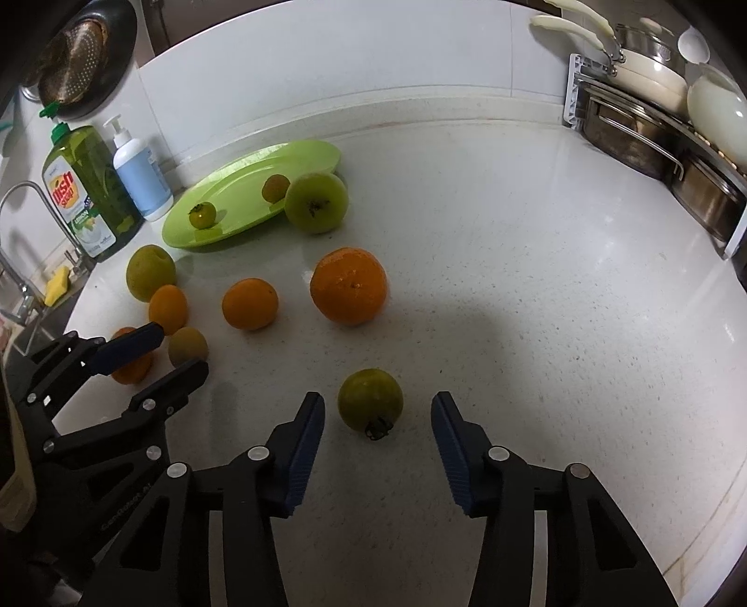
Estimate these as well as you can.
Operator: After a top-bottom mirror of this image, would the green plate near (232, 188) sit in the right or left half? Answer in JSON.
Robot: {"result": "left"}
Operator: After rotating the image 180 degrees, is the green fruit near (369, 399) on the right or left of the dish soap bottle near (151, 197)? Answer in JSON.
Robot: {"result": "left"}
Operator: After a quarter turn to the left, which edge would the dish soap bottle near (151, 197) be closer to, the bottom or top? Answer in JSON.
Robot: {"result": "bottom"}
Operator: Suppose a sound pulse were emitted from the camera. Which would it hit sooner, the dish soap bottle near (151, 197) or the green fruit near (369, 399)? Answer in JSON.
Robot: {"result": "the green fruit"}
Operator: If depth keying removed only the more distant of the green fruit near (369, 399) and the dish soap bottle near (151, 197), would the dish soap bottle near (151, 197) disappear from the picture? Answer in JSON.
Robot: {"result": "yes"}
